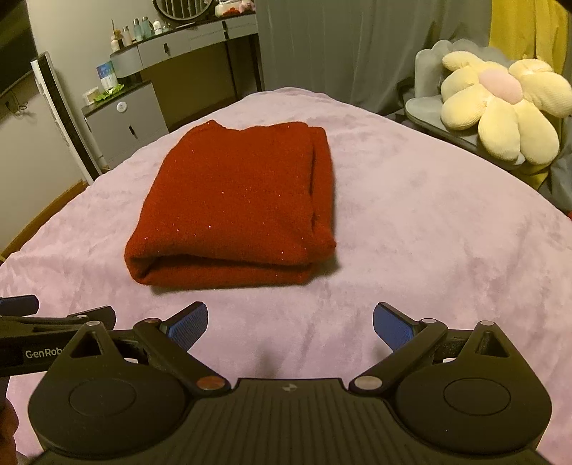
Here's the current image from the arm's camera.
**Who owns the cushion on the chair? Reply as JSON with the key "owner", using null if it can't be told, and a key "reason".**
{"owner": null, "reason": "The photo does not show who the cushion belongs to."}

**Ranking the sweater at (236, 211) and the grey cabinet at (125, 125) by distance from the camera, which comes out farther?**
The grey cabinet

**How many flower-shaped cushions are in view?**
Just one

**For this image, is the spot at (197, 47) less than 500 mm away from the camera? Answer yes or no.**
No

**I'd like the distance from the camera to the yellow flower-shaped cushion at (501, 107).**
531 mm

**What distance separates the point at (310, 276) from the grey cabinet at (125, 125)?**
1396 mm

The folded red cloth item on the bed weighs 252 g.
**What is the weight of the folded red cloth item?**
252 g

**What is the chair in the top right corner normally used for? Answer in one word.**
Sitting

